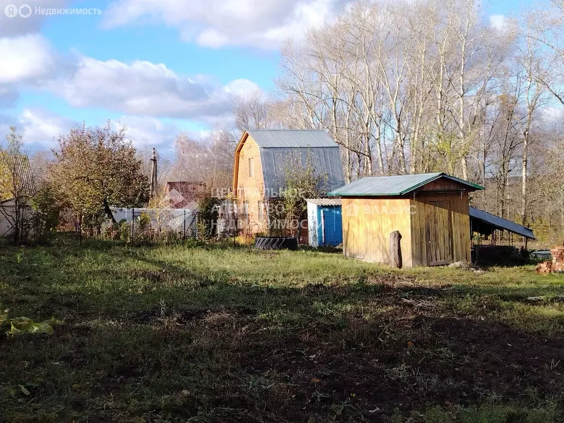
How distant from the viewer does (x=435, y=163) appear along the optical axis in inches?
1057

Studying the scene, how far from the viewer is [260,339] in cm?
650

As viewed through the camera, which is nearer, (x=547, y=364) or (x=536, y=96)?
(x=547, y=364)

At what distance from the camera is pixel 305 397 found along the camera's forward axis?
4754 millimetres

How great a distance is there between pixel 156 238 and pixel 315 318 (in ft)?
40.0

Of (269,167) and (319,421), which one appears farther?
(269,167)

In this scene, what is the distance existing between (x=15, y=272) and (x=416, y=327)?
9.46m

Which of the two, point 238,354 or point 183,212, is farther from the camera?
point 183,212

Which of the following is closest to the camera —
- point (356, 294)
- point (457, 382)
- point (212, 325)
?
point (457, 382)

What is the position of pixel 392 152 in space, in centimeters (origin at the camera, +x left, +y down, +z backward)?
(-797, -421, -3397)

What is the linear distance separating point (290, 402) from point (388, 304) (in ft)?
14.0

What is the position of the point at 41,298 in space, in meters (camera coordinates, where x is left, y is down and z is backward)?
(4.44, 1.61, -8.71)

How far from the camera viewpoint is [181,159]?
66375 millimetres

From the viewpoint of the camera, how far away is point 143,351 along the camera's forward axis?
19.5 feet

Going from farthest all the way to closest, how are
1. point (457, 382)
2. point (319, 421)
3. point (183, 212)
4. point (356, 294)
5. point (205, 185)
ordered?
1. point (205, 185)
2. point (183, 212)
3. point (356, 294)
4. point (457, 382)
5. point (319, 421)

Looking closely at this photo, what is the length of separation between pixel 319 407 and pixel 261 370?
1.09m

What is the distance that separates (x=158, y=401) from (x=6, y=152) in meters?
26.8

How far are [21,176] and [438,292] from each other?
2627cm

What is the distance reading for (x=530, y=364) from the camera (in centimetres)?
571

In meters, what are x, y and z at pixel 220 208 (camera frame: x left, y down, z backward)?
(3.20, -0.16, -24.39)

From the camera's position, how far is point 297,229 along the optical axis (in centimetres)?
2339

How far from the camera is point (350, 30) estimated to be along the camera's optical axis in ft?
103

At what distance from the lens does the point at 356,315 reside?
768 centimetres
